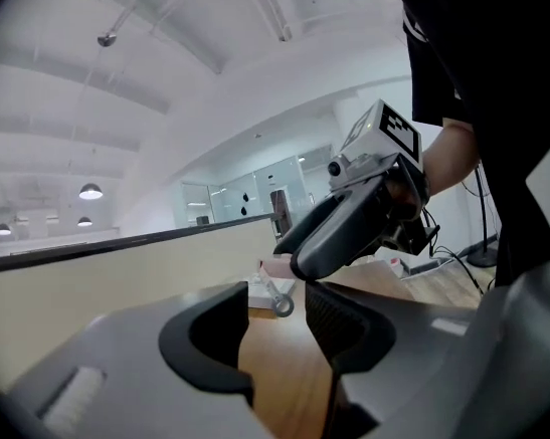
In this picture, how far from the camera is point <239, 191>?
about 436.1cm
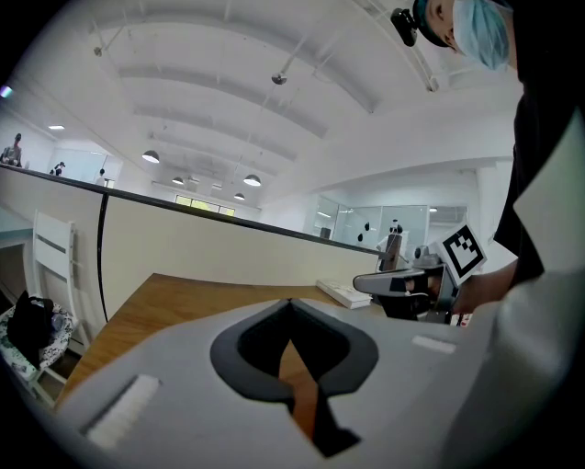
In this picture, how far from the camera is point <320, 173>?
about 320.7cm
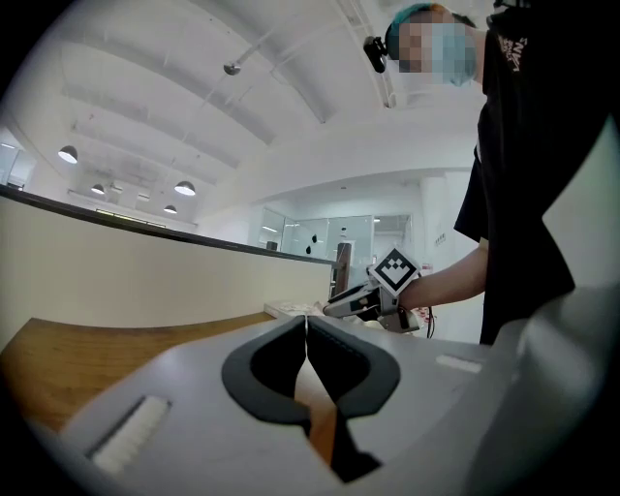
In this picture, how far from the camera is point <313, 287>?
about 97.3cm
